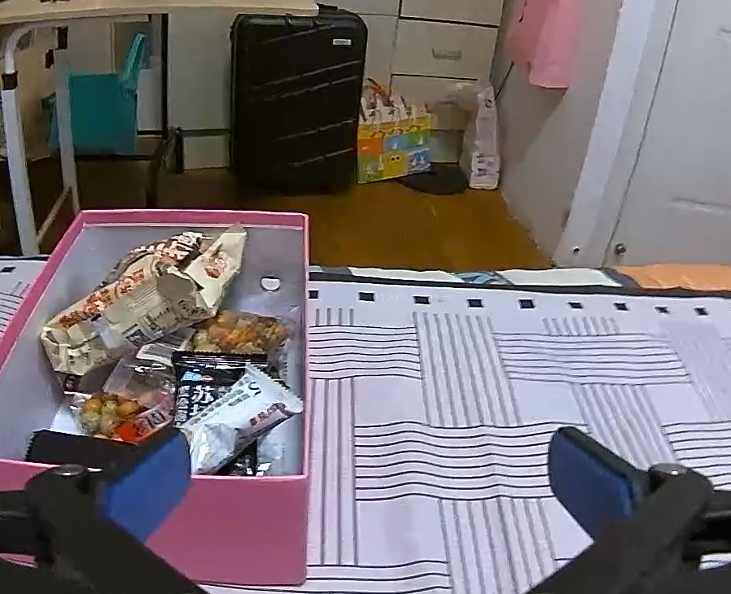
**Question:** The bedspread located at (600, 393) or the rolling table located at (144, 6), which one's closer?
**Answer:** the bedspread

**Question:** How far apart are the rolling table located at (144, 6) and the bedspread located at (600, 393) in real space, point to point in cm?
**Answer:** approx. 82.2 cm

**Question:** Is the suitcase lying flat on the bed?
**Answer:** No, the suitcase is standing upright on the floor.

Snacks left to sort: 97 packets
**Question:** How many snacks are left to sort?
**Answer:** 97 packets

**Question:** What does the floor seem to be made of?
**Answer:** Wood

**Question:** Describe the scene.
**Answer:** An open box of packaged snacks sits on a bed with a striped, patterned cover. Behind it, a suitcase and some bags stand on the floor in front of drawers, with a table on the left and a door on the right.

